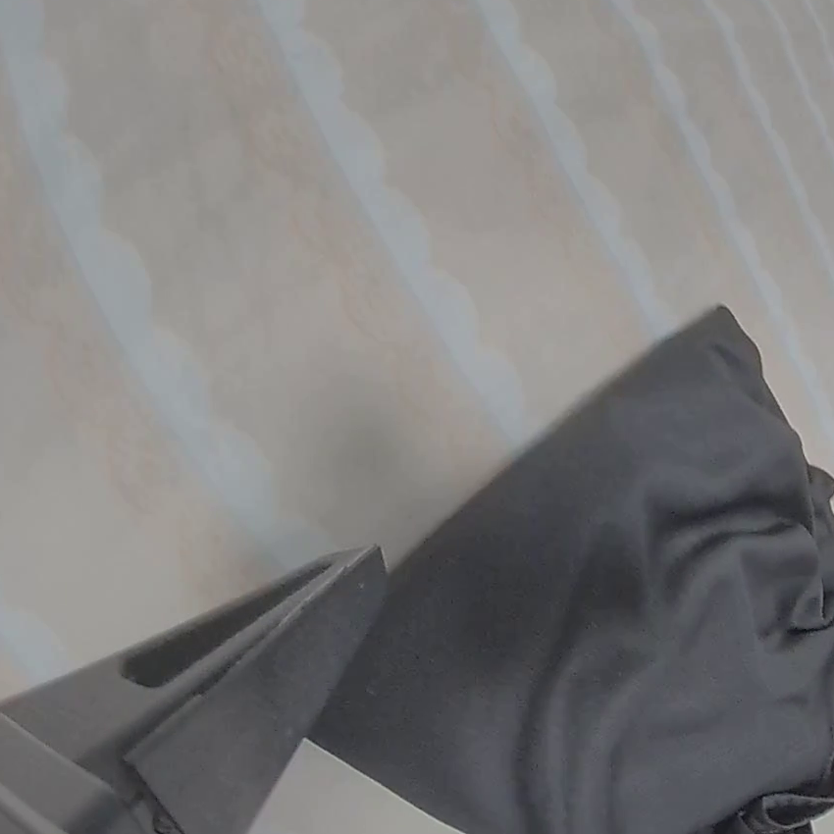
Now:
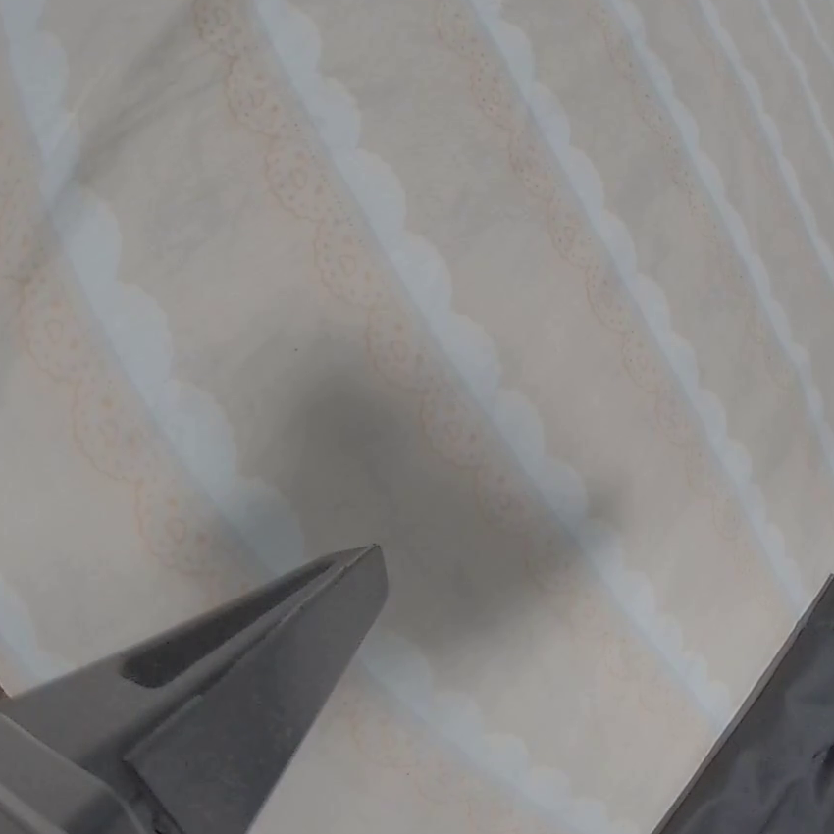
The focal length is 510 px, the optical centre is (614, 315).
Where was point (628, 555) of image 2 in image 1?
[348, 88]
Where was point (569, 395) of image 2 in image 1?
out of view
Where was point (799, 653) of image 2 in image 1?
[648, 374]
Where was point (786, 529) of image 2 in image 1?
[622, 195]
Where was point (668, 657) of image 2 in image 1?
[398, 258]
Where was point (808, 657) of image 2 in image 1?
[662, 381]
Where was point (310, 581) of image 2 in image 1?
on the gripper
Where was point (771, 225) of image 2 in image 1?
out of view
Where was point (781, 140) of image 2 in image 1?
out of view
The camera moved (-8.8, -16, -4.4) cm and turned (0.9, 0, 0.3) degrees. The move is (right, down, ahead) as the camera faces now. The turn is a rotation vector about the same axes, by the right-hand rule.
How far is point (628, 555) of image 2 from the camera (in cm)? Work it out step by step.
Same point in image 1: (348, 88)
Lens distortion: too large to triangulate
Estimated depth ~ 18.5 cm
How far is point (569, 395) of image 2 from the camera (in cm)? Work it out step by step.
Same point in image 1: out of view, so can't triangulate
Estimated depth ~ 17.9 cm
